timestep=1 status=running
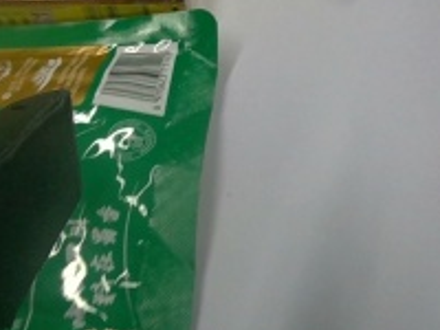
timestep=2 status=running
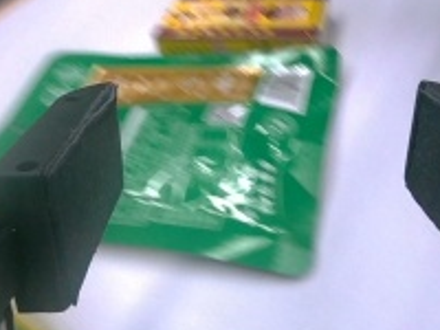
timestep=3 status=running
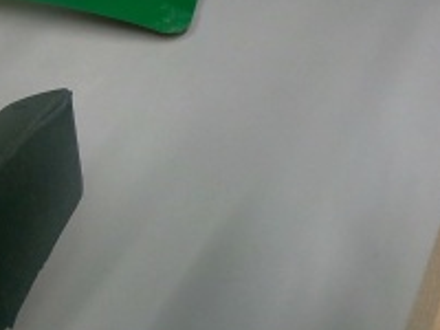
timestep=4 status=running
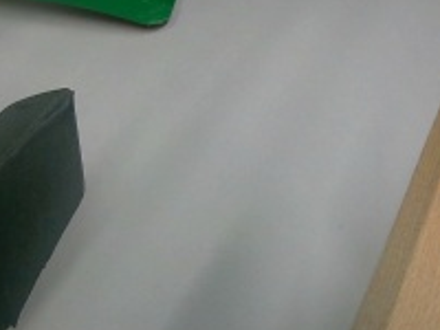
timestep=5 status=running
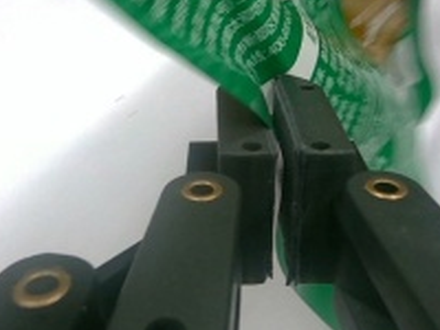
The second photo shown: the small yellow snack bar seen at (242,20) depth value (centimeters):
33.9
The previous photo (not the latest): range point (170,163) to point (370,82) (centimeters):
8.2
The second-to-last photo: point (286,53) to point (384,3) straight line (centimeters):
5.6
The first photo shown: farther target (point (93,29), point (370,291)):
point (93,29)
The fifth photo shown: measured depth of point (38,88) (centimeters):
29.3
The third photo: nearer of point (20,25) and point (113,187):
point (113,187)
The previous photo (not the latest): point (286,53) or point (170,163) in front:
point (170,163)
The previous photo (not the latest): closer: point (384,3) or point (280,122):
point (280,122)
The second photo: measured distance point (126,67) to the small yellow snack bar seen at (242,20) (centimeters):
9.4
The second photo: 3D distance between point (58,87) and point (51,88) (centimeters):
0.5
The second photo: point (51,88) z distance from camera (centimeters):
36.0
